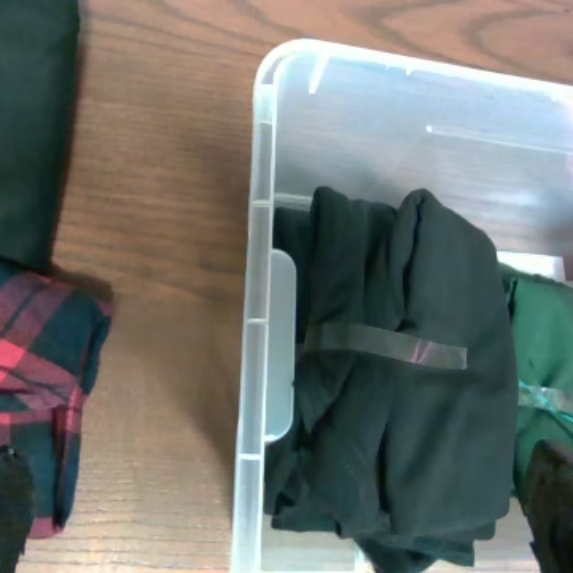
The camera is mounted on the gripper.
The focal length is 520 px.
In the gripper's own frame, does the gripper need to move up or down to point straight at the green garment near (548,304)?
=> down
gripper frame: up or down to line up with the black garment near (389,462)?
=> down
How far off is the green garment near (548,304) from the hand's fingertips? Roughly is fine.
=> 27 cm
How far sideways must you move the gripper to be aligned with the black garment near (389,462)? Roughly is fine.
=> 6 cm right
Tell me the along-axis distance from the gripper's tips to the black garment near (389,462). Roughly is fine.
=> 10 cm
